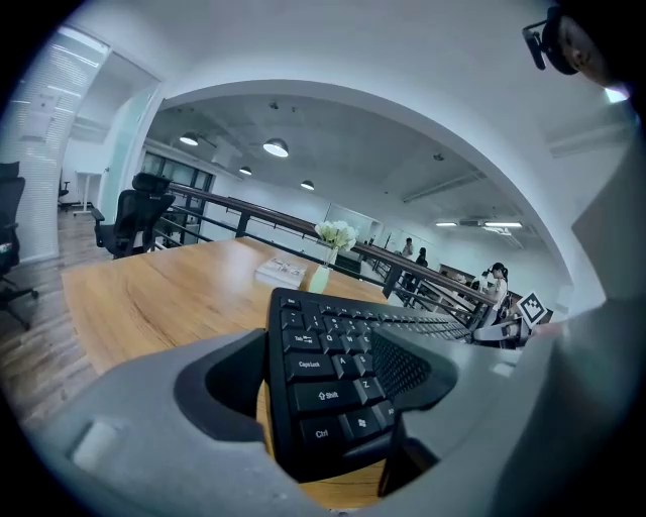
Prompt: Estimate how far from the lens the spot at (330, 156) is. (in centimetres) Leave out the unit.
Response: 453.2

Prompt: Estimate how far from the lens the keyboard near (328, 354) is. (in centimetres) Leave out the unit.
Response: 9.2

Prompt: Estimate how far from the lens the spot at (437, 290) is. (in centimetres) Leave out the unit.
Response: 215.1

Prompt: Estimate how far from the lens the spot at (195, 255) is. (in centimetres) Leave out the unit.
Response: 49.9

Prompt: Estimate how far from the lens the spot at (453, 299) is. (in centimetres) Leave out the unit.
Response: 169.0

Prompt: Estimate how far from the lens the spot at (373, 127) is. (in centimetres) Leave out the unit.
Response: 266.2

